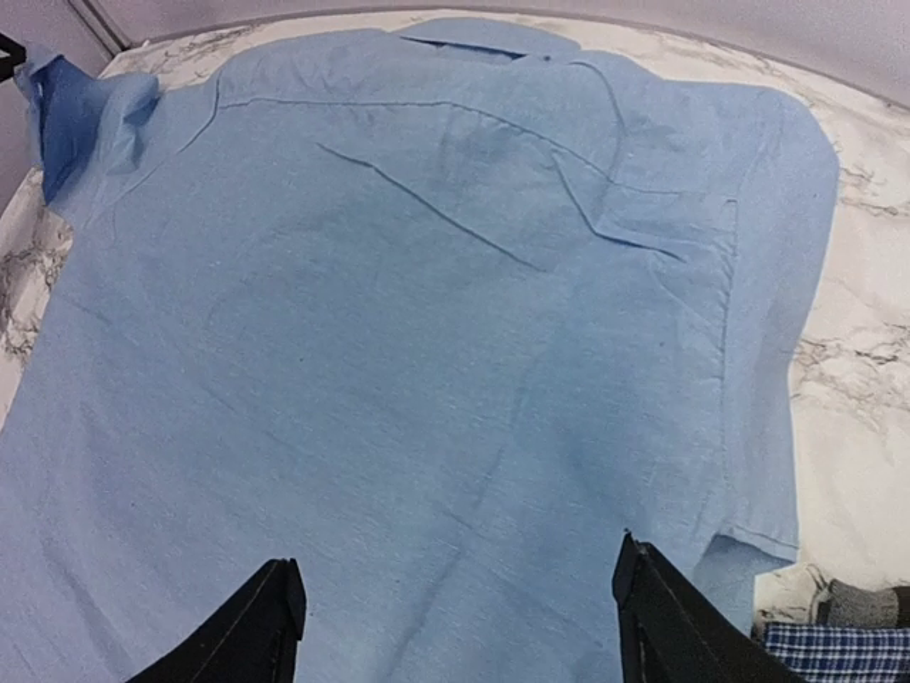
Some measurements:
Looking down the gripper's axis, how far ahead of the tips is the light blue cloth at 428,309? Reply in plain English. 160 mm from the fingertips.
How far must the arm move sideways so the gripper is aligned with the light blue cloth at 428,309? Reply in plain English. Something like 8 mm to the left.
